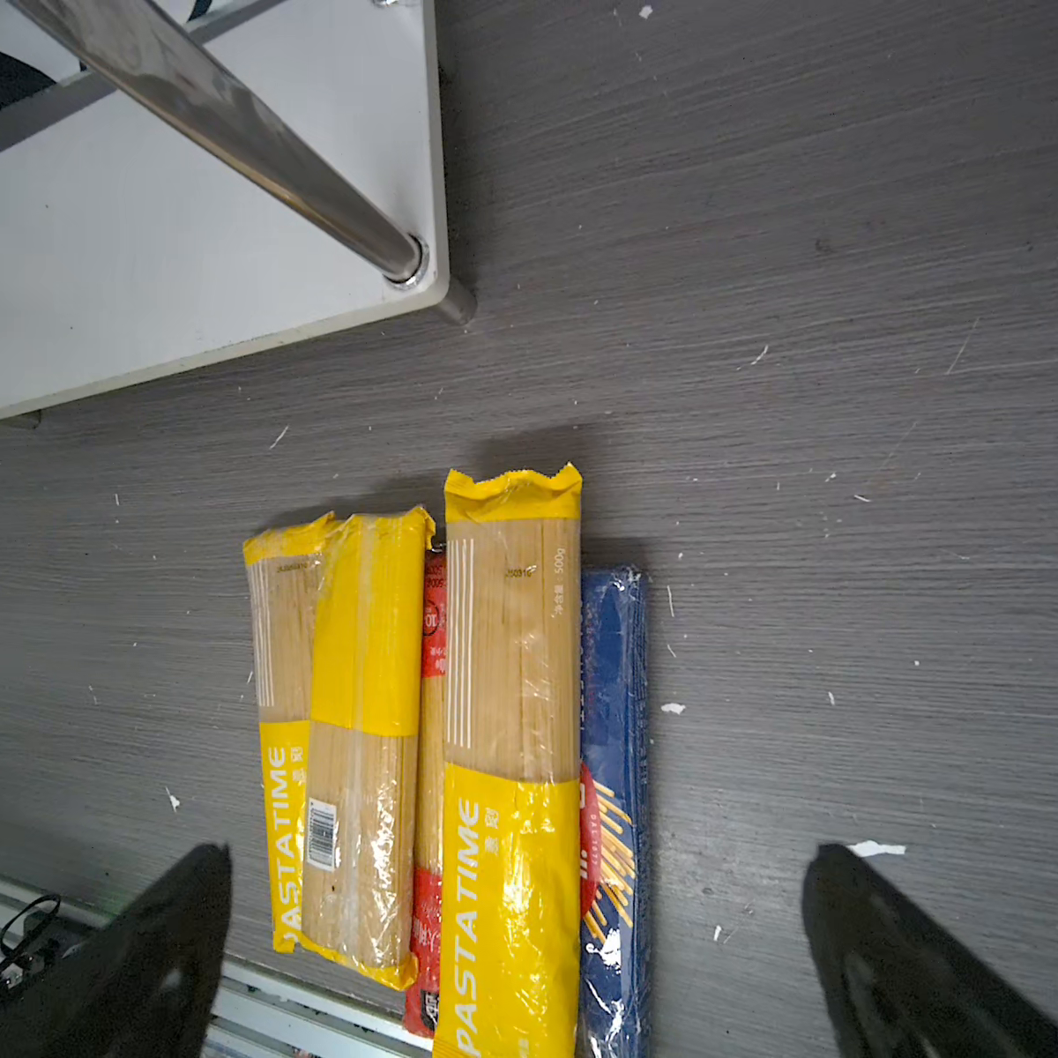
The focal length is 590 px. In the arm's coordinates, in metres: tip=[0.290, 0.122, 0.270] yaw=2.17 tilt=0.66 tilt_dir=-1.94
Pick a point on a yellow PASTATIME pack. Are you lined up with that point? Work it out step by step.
Yellow PASTATIME pack: at (510, 824)
Where the gripper would land if lowered vertically: (727, 662)
Error right in the image ≈ -0.103 m
Error up in the image ≈ -0.078 m
Image right, in the arm's axes = (cos(yaw), sin(yaw)) = (cos(2.17), sin(2.17)) = (-0.564, 0.826)
Image up, in the arm's axes = (-sin(yaw), cos(yaw)) = (-0.826, -0.564)
Move = error right × image right + error up × image up = -0.103 × (-0.564, 0.826) + (-0.078) × (-0.826, -0.564) = (0.123, -0.041) m
Goal = tip + move = (0.290, 0.122) + (0.123, -0.041) = (0.413, 0.081) m
Distance to move = √(0.123² + (-0.041)²) = 0.130 m
Lined up (within 0.02 m)? 0.130 ≥ 0.02, so no
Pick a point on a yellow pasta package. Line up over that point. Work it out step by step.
Yellow pasta package: at (510, 699)
Where the gripper would land if lowered vertically: (727, 662)
Error right in the image ≈ -0.104 m
Error up in the image ≈ -0.018 m
Image right, in the arm's axes = (cos(yaw), sin(yaw)) = (cos(2.17), sin(2.17)) = (-0.564, 0.826)
Image up, in the arm's axes = (-sin(yaw), cos(yaw)) = (-0.826, -0.564)
Move = error right × image right + error up × image up = -0.104 × (-0.564, 0.826) + (-0.018) × (-0.826, -0.564) = (0.074, -0.076) m
Goal = tip + move = (0.290, 0.122) + (0.074, -0.076) = (0.364, 0.046) m
Distance to move = √(0.074² + (-0.076)²) = 0.106 m
Lined up before moving (within 0.02 m)? 0.106 ≥ 0.02, so no
